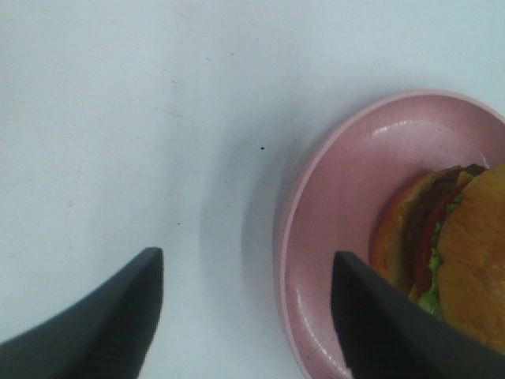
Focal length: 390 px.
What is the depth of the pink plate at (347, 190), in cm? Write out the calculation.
Real size: about 16.8 cm
Edges: (286, 329), (454, 94)
Apparent size = sqrt((454 - 286)^2 + (329 - 94)^2) = 289 px
Distance = focal length * real size / apparent size = 390 * 16.8 / 289 = 22.7 cm
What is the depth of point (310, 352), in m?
0.236
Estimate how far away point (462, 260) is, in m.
0.192
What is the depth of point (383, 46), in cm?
25.3
